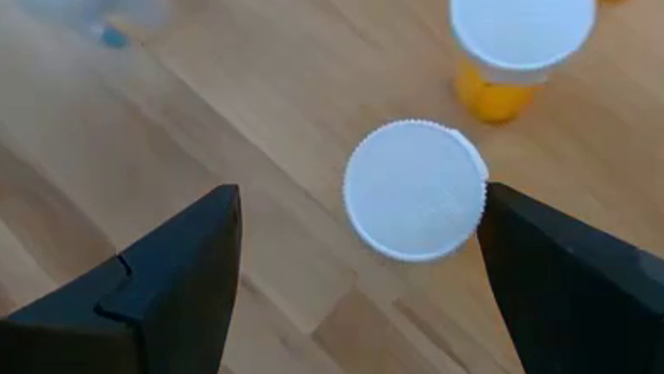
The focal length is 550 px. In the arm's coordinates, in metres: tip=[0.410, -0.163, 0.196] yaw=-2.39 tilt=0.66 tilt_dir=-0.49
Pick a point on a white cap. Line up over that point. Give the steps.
White cap: at (415, 177)
Going straight down, the gripper lands at: (368, 204)
Error right in the picture ~ 0.010 m
Error up in the picture ~ 0.003 m
Picture right, in the arm's axes = (cos(yaw), sin(yaw)) = (cos(-2.39), sin(-2.39)) = (-0.731, -0.683)
Picture up, in the arm's axes = (-sin(yaw), cos(yaw)) = (0.683, -0.731)
Move = error right * picture right + error up * picture up = 0.010 * (-0.731, -0.683) + 0.003 * (0.683, -0.731) = (-0.005, -0.009) m
Goal = tip + move = (0.410, -0.163) + (-0.005, -0.009) = (0.405, -0.172) m
Distance to move = sqrt((-0.005)**2 + (-0.009)**2) = 0.010 m
Lined up to begin with (within 0.02 m)? 0.010 < 0.02, so yes
